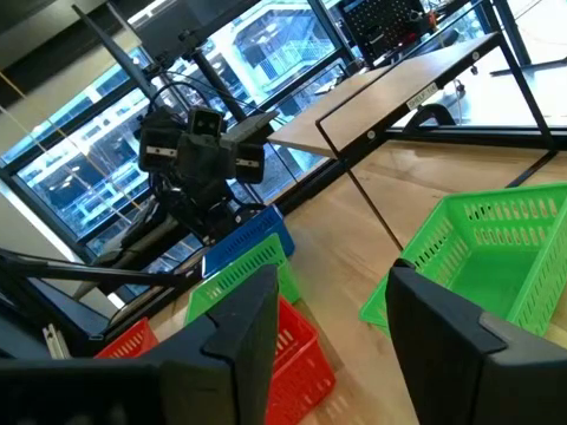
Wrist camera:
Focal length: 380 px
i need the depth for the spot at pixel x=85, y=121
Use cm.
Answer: 312.6 cm
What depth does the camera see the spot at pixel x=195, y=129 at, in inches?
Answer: 23.8 in
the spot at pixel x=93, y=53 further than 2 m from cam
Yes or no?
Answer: yes
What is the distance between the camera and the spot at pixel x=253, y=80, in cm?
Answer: 329.2 cm
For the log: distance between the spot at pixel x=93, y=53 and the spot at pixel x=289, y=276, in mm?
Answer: 3213 mm
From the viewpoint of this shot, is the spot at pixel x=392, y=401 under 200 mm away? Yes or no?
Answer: no
